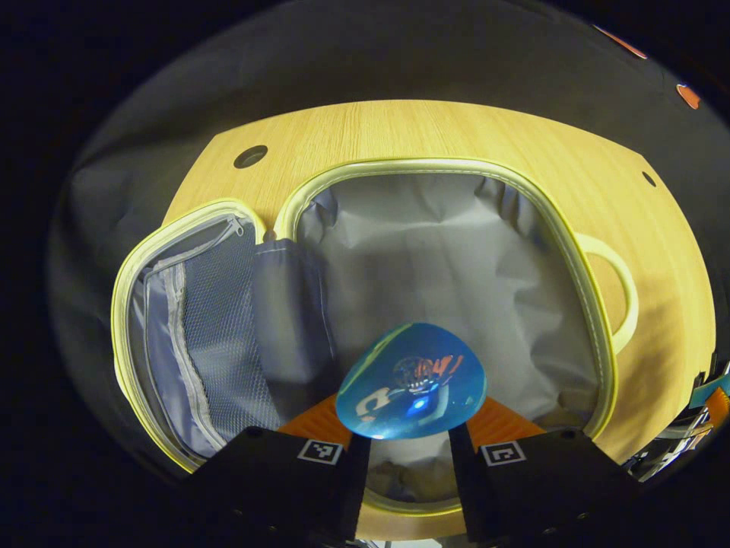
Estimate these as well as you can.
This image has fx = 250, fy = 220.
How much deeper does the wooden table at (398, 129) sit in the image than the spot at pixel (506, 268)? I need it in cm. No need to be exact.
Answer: 12
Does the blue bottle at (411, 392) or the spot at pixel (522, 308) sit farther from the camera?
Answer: spot at pixel (522, 308)
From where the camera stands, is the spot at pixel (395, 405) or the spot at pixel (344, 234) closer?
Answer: spot at pixel (395, 405)
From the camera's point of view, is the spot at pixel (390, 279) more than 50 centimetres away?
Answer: No
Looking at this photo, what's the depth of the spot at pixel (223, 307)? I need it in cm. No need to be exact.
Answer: 19
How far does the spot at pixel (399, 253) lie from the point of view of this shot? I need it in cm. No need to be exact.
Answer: 22
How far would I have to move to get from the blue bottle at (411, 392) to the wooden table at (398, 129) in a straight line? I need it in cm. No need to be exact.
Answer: 39
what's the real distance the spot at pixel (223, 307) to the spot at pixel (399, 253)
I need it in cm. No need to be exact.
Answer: 17
